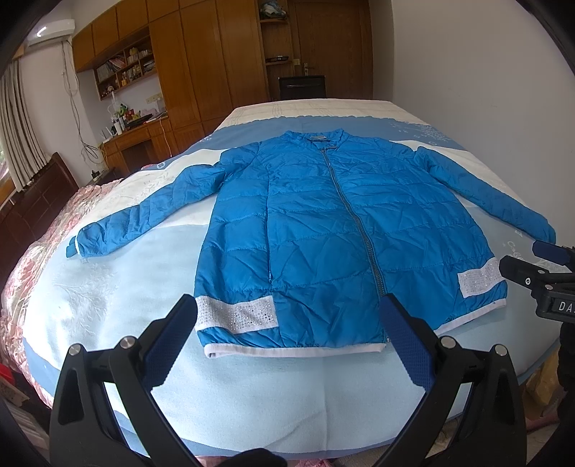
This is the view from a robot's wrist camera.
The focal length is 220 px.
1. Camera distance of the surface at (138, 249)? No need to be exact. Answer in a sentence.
I'd estimate 13 inches.
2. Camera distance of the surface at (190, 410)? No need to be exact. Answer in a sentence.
I'd estimate 6 inches.
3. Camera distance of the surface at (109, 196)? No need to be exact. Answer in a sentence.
I'd estimate 20 inches.
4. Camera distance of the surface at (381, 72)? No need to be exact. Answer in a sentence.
I'd estimate 77 inches.
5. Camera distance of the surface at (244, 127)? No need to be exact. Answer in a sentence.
I'd estimate 29 inches.
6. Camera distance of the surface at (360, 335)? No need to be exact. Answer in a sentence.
I'd estimate 8 inches.
